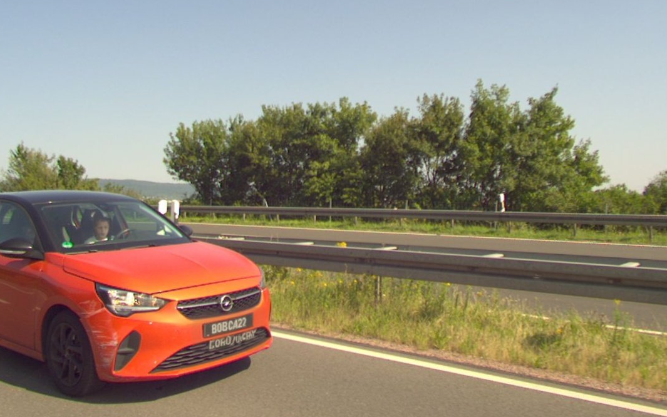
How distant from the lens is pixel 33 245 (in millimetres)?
5765

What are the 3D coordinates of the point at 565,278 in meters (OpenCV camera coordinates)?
(2.12, 0.62, 6.03)

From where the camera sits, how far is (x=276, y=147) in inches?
1303

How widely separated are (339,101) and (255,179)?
5556 millimetres

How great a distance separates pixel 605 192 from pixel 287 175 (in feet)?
45.4

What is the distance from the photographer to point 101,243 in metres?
6.31

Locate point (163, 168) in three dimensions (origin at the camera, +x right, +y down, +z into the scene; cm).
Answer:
(-957, -218, 3431)

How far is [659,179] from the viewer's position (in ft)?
74.0

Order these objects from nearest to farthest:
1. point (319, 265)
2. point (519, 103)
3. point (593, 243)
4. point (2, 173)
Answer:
point (319, 265), point (593, 243), point (519, 103), point (2, 173)

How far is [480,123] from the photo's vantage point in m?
26.3

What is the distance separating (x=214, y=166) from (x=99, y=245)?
27.2m

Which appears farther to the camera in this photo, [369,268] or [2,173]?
[2,173]

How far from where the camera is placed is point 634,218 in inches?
729

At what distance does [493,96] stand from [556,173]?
167 inches

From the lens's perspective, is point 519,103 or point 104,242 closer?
point 104,242

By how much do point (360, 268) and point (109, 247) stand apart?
279cm

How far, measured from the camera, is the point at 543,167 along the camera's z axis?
24797mm

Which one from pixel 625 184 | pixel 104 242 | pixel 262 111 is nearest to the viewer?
pixel 104 242

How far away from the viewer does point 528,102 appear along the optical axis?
26291 mm

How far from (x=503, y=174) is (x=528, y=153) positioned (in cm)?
506

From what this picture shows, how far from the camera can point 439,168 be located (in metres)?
26.9

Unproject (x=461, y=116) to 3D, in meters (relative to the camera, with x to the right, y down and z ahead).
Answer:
(5.40, -3.84, 27.16)

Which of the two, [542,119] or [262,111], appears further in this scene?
[262,111]
